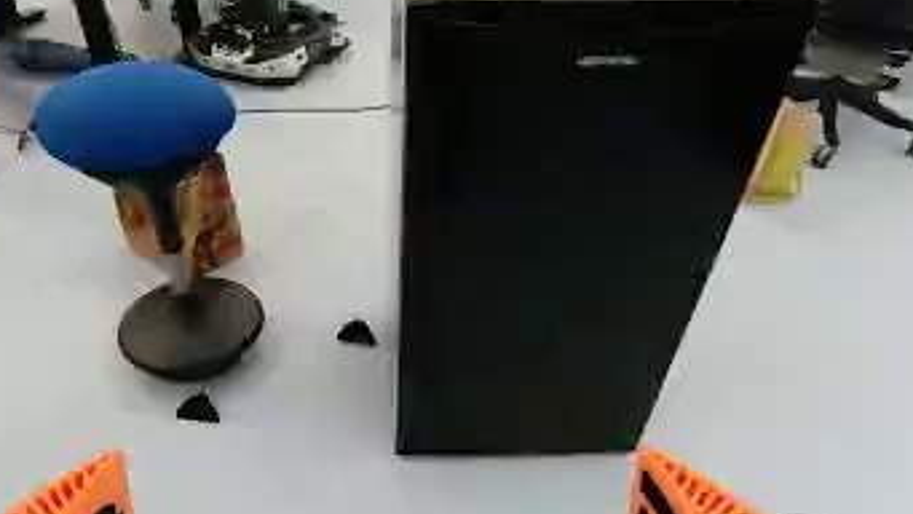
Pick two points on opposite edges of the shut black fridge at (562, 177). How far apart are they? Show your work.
Physical size ≈ 45.4 cm
Opposite edges: (399, 176), (747, 179)
Size in the image = √((747 - 399)² + (179 - 176)²) = 348 px
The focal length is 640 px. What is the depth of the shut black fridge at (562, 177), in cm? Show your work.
Distance = focal length · physical size / size in the image = 640 · 45.4 / 348 = 83.5 cm
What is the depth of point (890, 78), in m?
2.21
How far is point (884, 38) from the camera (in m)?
1.99
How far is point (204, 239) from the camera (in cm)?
159.9
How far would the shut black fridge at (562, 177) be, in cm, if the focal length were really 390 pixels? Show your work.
Distance = focal length · physical size / size in the image = 390 · 45.4 / 348 = 50.9 cm
